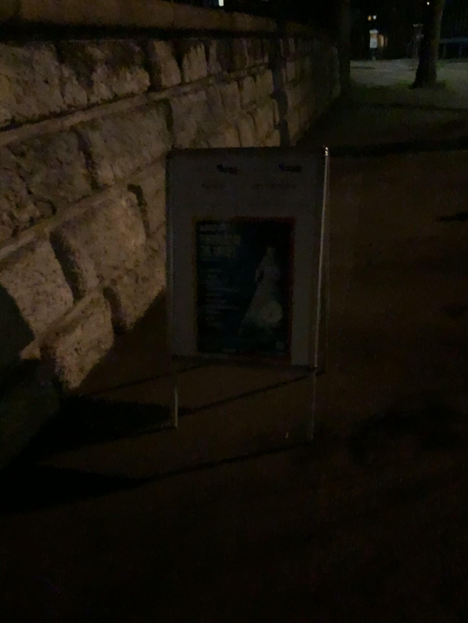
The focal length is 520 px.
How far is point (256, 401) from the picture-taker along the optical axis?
8.14ft

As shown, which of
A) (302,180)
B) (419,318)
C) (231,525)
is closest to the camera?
(231,525)

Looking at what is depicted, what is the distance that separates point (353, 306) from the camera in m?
3.43

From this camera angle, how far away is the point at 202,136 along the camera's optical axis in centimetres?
486

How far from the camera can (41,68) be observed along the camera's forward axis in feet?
7.99

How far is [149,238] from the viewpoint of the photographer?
12.1 feet

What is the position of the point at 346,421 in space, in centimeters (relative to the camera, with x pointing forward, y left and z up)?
(231, -50, -51)

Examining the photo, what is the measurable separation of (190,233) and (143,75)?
1924 mm

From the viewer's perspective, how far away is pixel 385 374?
2.64 metres

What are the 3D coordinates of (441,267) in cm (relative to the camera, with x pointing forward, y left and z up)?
(397, -158, 28)

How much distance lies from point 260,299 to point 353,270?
210 cm

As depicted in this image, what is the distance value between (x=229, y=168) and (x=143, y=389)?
3.93 feet

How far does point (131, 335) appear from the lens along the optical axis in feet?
10.6

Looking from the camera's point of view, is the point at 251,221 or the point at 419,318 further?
the point at 419,318

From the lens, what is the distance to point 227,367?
2.63m

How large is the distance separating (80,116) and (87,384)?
4.69ft

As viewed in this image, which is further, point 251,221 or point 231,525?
point 251,221

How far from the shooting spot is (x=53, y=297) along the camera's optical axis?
2516 millimetres

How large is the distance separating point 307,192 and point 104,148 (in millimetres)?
1562

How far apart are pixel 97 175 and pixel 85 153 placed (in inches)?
6.1

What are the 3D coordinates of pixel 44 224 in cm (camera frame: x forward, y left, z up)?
(243, 88, 38)

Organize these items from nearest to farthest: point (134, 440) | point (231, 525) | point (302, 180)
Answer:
point (231, 525)
point (302, 180)
point (134, 440)

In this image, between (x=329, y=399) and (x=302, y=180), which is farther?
(x=329, y=399)
